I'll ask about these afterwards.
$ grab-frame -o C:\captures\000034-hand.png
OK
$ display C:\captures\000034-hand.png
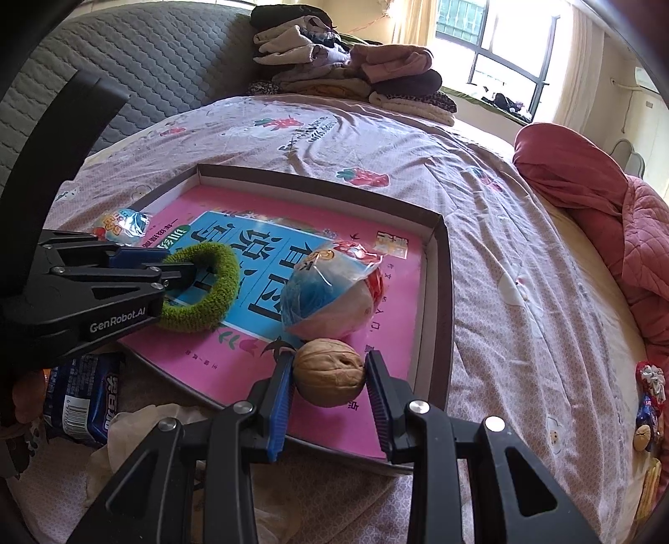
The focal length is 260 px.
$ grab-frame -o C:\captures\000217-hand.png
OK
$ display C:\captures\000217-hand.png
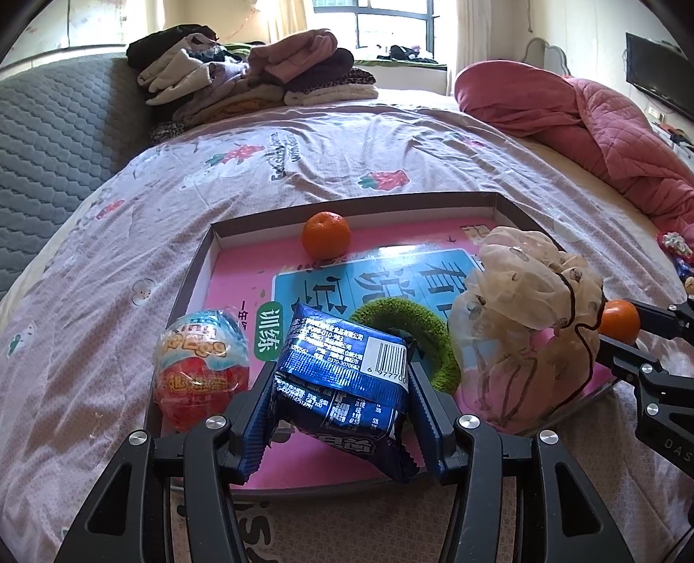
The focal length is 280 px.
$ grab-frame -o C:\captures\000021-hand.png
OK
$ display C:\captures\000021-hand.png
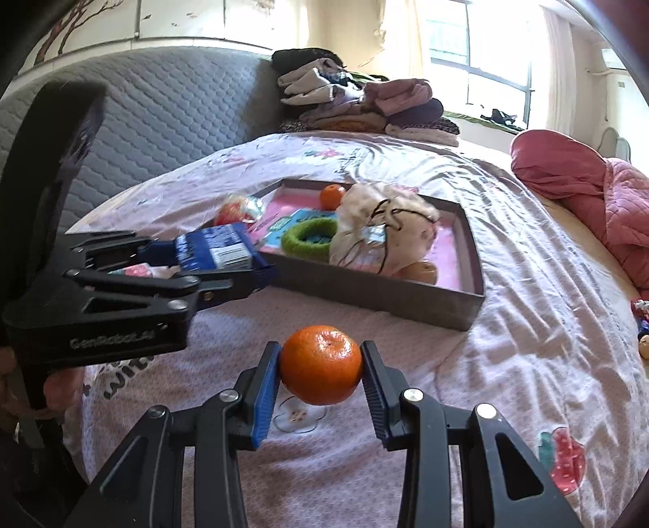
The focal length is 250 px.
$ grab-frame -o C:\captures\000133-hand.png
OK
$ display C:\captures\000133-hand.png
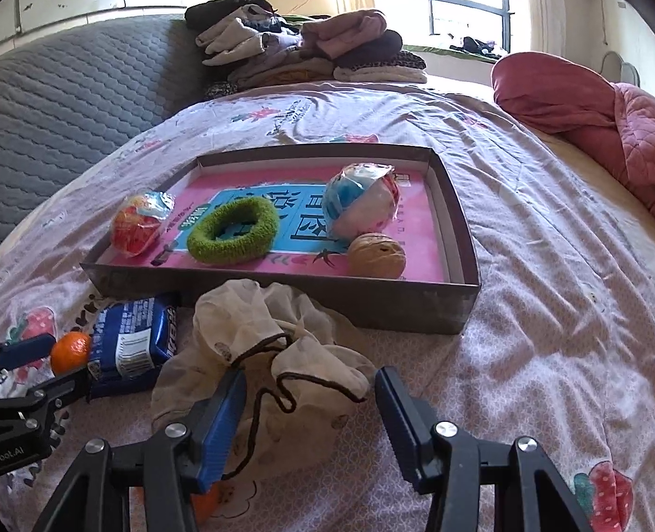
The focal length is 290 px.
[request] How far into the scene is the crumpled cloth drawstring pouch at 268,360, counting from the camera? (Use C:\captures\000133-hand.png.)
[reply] 0.103m
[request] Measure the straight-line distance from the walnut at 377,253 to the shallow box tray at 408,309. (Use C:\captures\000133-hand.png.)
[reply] 0.035m
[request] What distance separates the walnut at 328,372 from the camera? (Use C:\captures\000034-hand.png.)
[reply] 0.103m
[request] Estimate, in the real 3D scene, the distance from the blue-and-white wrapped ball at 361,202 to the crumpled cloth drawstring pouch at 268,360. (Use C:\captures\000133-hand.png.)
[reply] 0.115m
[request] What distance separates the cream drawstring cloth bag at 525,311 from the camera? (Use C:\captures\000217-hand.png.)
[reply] 0.096m
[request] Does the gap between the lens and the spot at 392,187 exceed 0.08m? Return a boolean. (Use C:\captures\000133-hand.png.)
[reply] true
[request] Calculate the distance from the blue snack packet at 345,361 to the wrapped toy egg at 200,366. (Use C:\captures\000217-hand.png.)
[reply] 0.066m
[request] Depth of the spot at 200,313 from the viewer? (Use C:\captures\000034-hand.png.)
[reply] 0.138m
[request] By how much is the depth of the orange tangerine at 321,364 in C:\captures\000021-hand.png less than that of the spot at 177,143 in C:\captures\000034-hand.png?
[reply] 0.284m
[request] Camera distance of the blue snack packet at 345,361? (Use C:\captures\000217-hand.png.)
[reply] 0.103m
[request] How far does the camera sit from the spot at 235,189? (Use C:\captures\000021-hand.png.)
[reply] 0.447m
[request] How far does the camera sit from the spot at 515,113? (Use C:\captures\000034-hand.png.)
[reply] 1.677m
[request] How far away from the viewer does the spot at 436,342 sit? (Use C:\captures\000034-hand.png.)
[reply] 0.149m
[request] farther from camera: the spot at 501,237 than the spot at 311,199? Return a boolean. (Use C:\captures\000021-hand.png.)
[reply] false
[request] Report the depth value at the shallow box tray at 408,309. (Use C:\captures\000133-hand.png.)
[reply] 0.145m
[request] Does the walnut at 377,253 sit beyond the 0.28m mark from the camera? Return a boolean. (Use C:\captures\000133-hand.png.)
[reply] false
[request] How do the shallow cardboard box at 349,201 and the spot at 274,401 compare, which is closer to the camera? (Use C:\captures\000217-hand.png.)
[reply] the spot at 274,401
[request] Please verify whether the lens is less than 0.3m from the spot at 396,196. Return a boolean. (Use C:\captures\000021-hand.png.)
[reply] true
